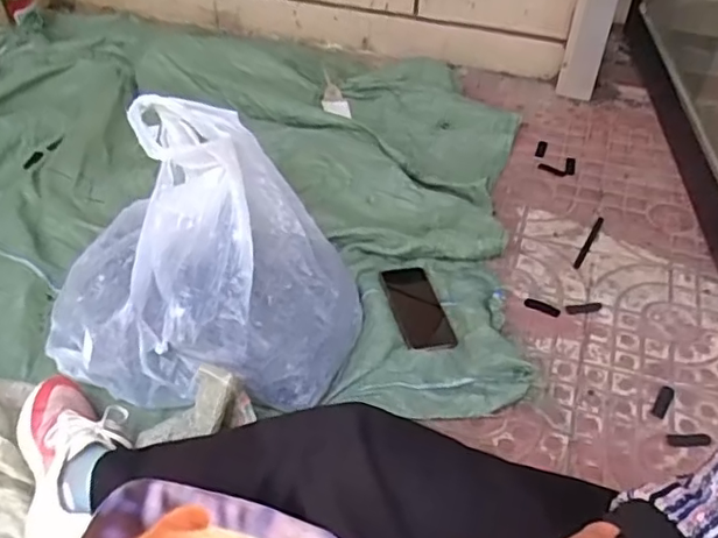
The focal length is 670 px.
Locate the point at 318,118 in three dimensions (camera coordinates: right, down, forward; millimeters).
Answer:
(-75, -283, 1246)

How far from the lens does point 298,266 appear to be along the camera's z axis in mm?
935

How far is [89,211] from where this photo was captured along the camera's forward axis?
1.164 m

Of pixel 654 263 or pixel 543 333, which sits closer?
pixel 543 333

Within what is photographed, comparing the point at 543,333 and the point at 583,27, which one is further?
the point at 583,27

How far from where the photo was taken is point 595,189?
129.3 centimetres

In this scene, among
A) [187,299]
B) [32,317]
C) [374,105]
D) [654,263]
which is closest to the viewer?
[187,299]

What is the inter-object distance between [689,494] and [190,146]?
0.808 m

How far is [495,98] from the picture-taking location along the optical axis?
150.8 cm

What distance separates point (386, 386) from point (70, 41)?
1.158 m

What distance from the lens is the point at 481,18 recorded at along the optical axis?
1468mm

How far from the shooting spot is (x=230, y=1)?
156.5 cm

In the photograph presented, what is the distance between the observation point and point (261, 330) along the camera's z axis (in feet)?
2.829

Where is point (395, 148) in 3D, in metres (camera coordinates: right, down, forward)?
(0.073, -0.239, 1.319)

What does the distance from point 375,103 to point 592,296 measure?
1.912 ft

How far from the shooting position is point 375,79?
55.94 inches

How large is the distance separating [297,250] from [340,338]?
0.139 meters

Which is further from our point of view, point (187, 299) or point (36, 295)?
point (36, 295)

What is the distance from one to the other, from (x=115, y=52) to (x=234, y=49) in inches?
12.56

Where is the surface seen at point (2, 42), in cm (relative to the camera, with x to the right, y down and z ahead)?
(-80.0, -50.9, 149.4)

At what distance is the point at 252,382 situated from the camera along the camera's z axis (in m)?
0.858

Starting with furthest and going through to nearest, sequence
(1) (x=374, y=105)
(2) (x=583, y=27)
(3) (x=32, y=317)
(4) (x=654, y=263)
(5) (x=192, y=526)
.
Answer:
1. (2) (x=583, y=27)
2. (1) (x=374, y=105)
3. (4) (x=654, y=263)
4. (3) (x=32, y=317)
5. (5) (x=192, y=526)

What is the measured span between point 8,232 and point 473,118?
893 mm
